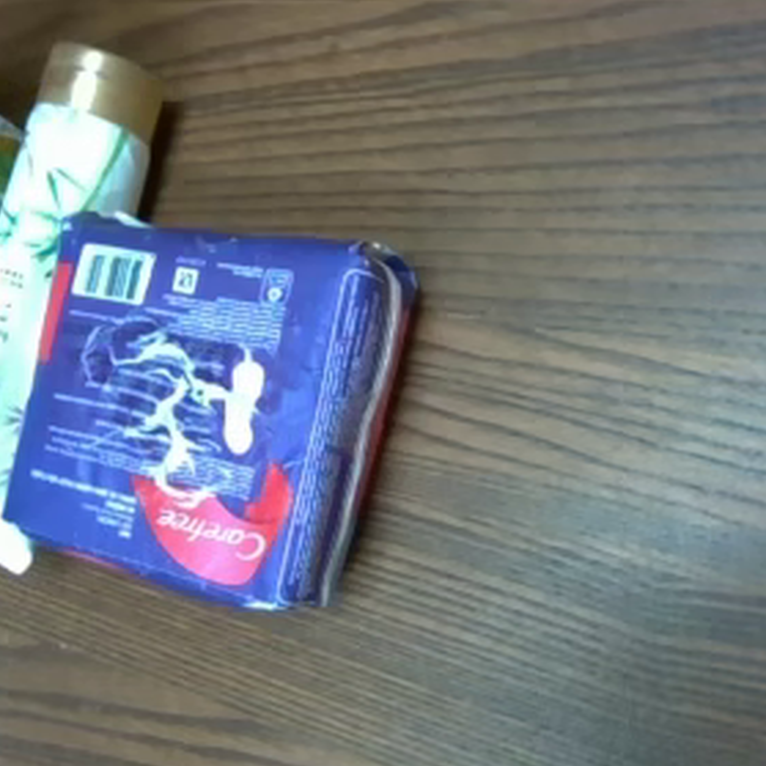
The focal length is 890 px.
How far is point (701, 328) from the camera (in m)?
0.29
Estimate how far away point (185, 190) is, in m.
0.38
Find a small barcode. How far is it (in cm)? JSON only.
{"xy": [113, 275], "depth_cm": 31.1}
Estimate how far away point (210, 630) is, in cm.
35.1
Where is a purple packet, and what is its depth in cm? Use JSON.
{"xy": [223, 336], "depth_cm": 29.3}
